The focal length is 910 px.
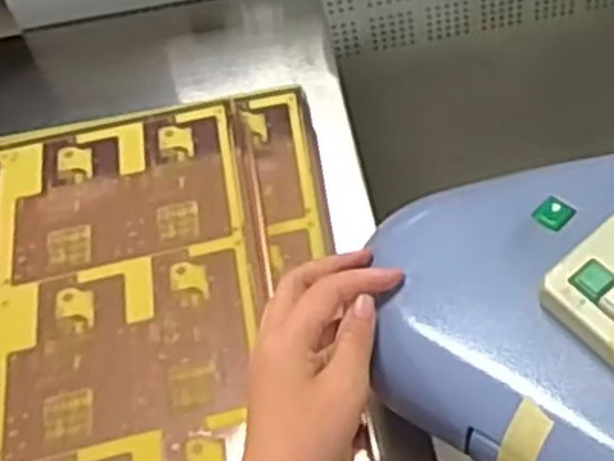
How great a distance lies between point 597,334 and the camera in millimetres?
448

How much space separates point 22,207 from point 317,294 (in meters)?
0.257

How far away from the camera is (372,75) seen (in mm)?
1065

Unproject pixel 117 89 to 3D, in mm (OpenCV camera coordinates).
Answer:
(-175, -137, 916)

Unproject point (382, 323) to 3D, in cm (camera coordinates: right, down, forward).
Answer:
(4.3, 5.1, 50.6)

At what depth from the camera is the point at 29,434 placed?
55.7 centimetres

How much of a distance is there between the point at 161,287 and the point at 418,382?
19.0 cm

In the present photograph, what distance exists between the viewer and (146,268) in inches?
24.07

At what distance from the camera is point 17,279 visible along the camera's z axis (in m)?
0.622

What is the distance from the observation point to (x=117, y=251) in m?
0.622

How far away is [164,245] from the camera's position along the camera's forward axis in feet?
2.040

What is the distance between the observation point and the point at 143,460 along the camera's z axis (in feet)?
1.759

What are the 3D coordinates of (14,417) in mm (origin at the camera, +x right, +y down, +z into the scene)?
(-159, 104, 565)

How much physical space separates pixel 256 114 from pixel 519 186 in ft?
0.789

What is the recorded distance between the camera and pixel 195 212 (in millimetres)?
634
